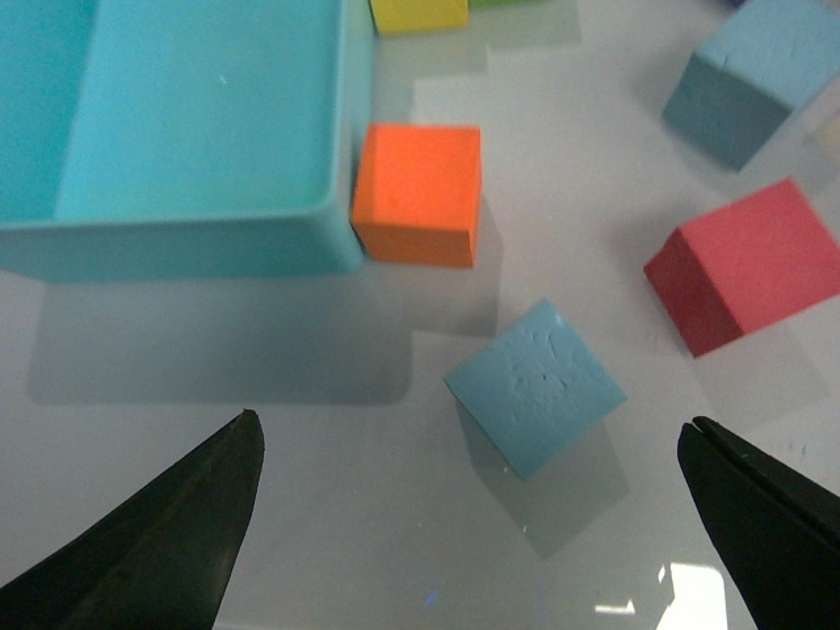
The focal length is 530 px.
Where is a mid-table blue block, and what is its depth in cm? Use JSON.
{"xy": [755, 72], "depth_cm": 26.1}
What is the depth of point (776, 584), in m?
0.08
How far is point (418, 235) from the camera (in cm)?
27.9
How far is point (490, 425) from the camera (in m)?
0.23
